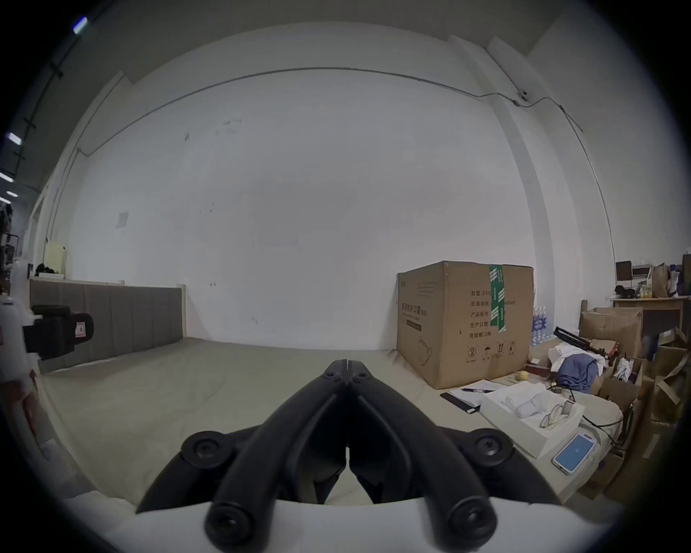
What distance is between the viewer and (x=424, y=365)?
79.0cm

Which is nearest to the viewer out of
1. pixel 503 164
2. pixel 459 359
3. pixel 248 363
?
pixel 459 359

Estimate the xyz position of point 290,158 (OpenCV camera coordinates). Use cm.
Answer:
(-40.8, -87.8, 132.5)

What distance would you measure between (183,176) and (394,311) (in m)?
2.036

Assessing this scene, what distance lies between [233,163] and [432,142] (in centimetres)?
164.0

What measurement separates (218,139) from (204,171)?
1.091 ft

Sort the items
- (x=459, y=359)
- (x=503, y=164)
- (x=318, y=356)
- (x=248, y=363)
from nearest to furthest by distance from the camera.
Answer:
1. (x=459, y=359)
2. (x=248, y=363)
3. (x=318, y=356)
4. (x=503, y=164)

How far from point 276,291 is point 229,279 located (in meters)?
0.356

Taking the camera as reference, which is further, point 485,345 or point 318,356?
point 318,356

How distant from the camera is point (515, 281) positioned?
2.285ft

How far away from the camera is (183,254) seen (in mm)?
1230

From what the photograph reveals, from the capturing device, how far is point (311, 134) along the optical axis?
1349 millimetres

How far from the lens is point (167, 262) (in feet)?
3.982

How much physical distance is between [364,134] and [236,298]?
155.4 cm

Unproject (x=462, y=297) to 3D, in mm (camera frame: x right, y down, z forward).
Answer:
(439, 76, 683)

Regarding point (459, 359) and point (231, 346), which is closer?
point (459, 359)

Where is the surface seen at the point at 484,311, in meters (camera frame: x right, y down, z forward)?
(0.549, 0.138, 0.680)

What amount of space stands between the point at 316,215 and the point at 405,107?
54.56 inches

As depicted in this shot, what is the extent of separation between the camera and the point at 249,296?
1247mm

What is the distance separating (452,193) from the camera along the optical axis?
137.3 centimetres

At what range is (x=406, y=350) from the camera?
3.456 ft

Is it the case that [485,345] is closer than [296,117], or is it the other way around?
[485,345]

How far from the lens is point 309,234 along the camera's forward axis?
51.03 inches
